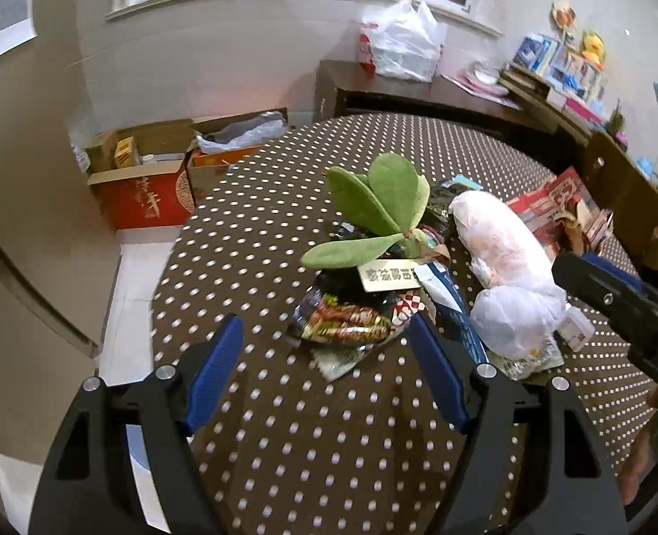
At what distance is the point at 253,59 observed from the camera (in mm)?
797

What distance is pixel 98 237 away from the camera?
77.3cm

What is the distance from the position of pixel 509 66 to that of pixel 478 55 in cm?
18.0

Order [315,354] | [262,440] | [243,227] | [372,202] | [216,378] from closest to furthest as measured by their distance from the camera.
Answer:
[216,378]
[262,440]
[315,354]
[372,202]
[243,227]

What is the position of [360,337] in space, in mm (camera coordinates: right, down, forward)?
(16, 36, 139)

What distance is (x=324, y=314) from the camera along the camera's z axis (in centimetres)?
14.4

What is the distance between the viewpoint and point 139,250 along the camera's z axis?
39.58 inches

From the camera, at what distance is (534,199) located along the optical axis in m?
0.247

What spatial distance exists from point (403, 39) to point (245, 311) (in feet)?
3.056

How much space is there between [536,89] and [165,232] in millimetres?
1756

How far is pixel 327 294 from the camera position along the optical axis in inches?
6.03

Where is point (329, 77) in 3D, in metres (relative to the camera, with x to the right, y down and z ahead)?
(0.003, -0.557, 0.687)

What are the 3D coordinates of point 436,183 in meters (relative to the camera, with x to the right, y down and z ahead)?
(0.106, -0.081, 0.253)

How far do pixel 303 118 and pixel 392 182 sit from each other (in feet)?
3.404

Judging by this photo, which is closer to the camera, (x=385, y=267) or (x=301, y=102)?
(x=385, y=267)

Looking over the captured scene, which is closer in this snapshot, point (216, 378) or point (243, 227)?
point (216, 378)

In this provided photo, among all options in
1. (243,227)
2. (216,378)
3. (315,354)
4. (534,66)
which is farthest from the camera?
(534,66)

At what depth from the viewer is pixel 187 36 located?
653 mm

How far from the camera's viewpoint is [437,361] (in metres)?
0.086

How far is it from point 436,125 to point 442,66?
896 mm

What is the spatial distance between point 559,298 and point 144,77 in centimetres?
130.7

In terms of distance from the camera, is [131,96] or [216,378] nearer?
[216,378]

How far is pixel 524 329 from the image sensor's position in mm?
127
